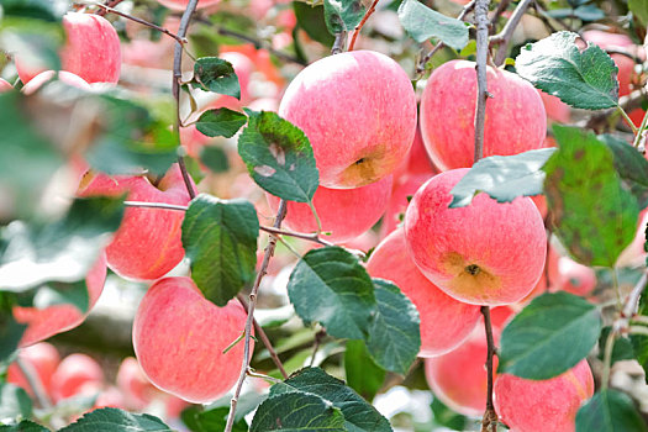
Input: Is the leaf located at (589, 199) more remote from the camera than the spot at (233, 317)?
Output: no
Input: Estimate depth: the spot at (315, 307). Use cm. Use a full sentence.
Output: The spot at (315, 307) lies at roughly 56.2 cm from the camera.
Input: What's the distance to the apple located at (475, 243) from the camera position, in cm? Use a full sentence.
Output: From the lens, the apple located at (475, 243) is about 64.6 cm away.
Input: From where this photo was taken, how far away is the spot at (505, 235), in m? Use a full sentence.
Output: From the viewpoint of this photo, the spot at (505, 235) is 0.646 m away.
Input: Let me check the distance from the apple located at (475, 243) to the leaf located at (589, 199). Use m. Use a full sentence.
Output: The straight-line distance between the apple located at (475, 243) and the leaf located at (589, 199) is 0.154 m.
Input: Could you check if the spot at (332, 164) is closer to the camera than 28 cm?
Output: no
